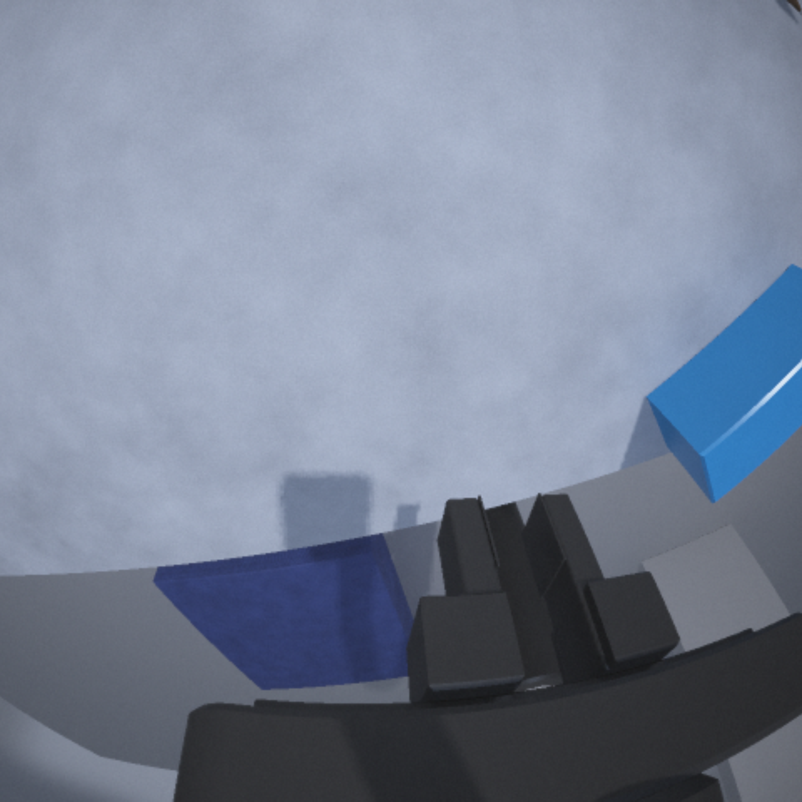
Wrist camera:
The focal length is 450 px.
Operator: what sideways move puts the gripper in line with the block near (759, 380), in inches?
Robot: right 4.9
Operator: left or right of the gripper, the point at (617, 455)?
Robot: right
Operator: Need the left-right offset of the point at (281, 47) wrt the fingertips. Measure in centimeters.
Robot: left 6.7
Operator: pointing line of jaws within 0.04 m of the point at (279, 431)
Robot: no
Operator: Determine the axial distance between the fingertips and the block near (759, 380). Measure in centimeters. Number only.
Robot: 3.0
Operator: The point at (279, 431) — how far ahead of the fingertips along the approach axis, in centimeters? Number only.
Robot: 6.3
